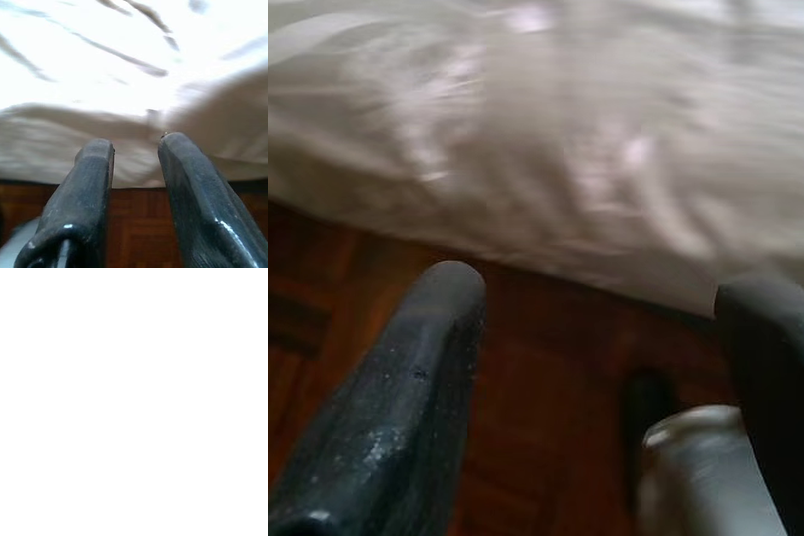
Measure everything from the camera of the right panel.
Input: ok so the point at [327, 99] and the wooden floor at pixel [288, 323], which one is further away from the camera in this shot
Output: The wooden floor at pixel [288, 323].
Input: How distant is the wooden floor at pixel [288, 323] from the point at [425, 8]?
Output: Approx. 73.8 cm.
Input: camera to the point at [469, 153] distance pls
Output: Approx. 28.6 cm.
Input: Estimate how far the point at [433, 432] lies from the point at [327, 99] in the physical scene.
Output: Approx. 28.9 cm.
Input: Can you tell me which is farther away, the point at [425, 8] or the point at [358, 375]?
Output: The point at [425, 8].
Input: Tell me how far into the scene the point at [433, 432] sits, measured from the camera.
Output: Approx. 6.4 cm.
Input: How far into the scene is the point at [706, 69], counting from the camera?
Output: Approx. 25.1 cm.
